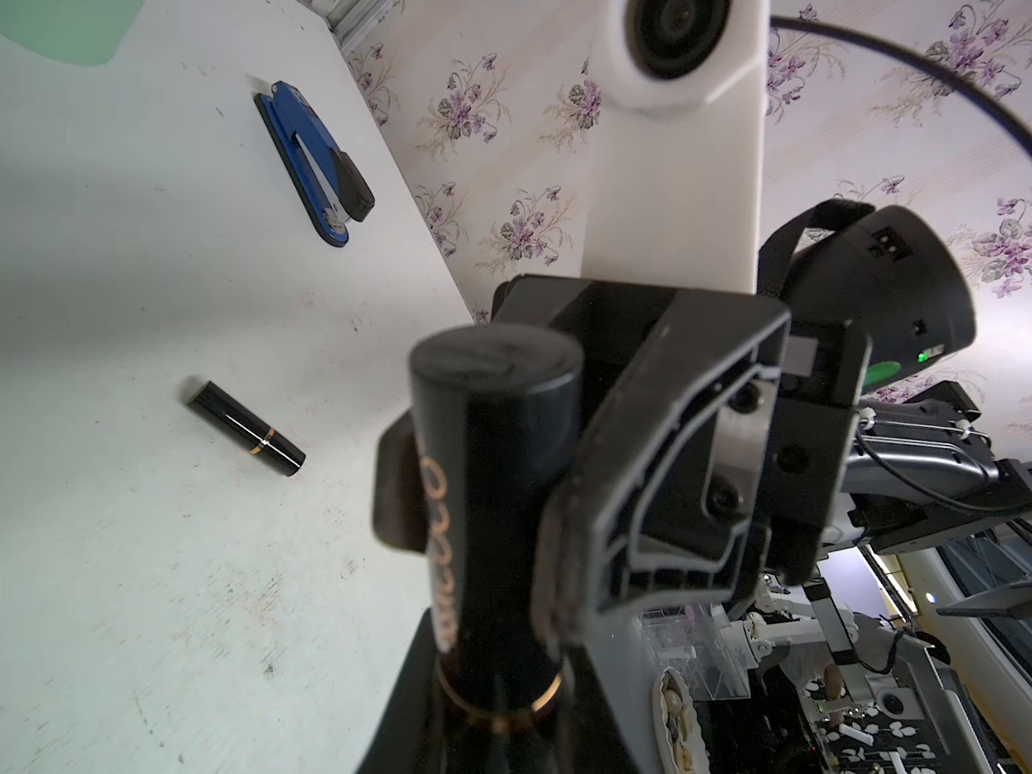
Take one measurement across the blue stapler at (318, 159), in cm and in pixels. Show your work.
Real size ≈ 5.7 cm
Endpoints: (290, 175), (339, 148)
Apparent size = sqrt((339 - 290)^2 + (175 - 148)^2) = 56 px
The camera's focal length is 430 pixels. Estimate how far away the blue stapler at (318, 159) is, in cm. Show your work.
Distance = focal length * real size / apparent size = 430 * 5.7 / 56 = 43.8 cm
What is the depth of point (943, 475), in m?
0.27
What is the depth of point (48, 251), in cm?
24.4
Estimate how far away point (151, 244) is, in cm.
29.5
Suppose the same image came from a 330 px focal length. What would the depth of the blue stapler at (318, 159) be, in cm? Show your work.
Distance = focal length * real size / apparent size = 330 * 5.7 / 56 = 33.6 cm
